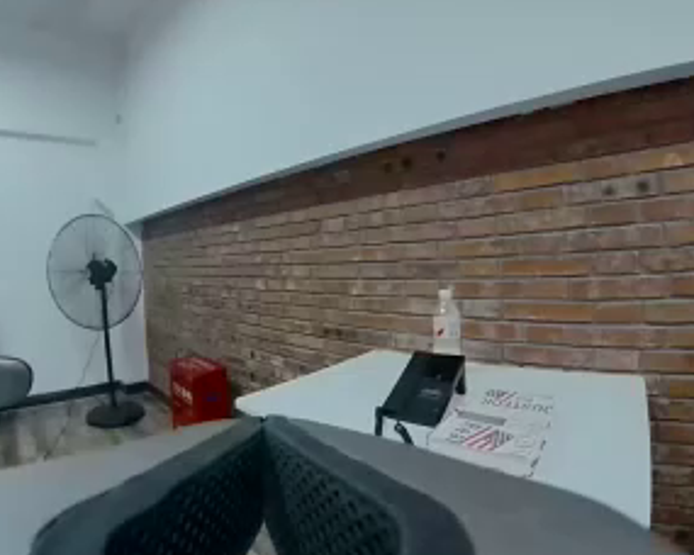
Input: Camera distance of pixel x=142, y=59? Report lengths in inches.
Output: The depth is 89.1 inches.
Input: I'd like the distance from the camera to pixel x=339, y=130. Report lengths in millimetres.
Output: Depth: 1179 millimetres.
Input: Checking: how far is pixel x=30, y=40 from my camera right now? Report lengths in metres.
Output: I'd say 1.934 metres.
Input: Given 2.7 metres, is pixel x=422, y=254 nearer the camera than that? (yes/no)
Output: Yes.
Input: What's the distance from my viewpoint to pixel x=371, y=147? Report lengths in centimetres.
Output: That's 116.6 centimetres.
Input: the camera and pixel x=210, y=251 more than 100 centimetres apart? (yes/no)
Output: Yes.
